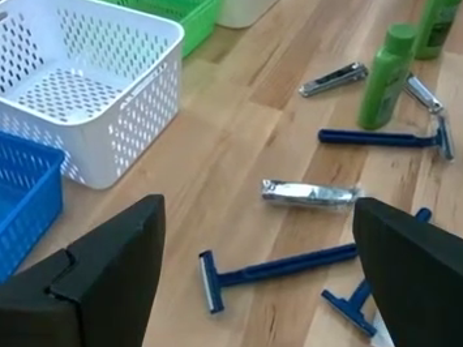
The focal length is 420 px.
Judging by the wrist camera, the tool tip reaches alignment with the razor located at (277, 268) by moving down.
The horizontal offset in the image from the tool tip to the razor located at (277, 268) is twenty-eight millimetres to the right.
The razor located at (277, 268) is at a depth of two hundred ninety-four millimetres.
